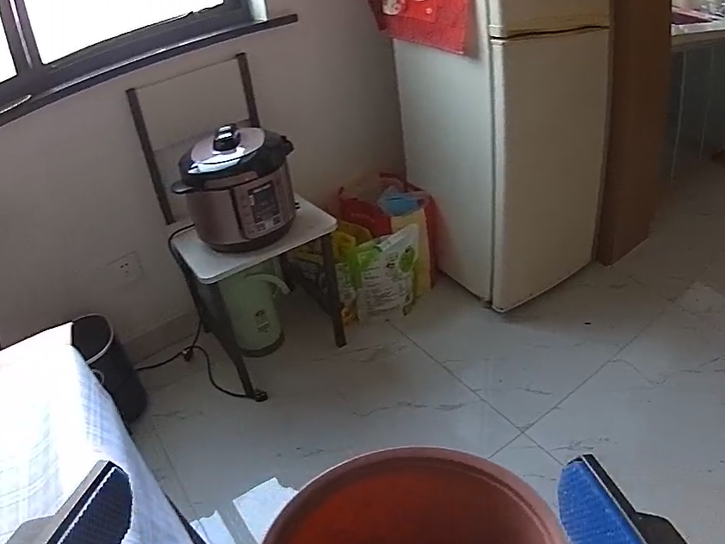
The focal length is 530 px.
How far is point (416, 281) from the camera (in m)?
1.726
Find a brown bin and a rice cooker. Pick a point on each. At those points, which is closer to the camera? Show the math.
Brown bin: pixel (452, 504), depth ≈ 47.6 cm
Rice cooker: pixel (237, 182), depth ≈ 118.8 cm
Compare the depths: 47.6 < 118.8
Answer: brown bin
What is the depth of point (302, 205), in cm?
145.0
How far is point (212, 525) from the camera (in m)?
1.199
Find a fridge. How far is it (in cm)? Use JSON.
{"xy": [505, 127], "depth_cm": 124.9}
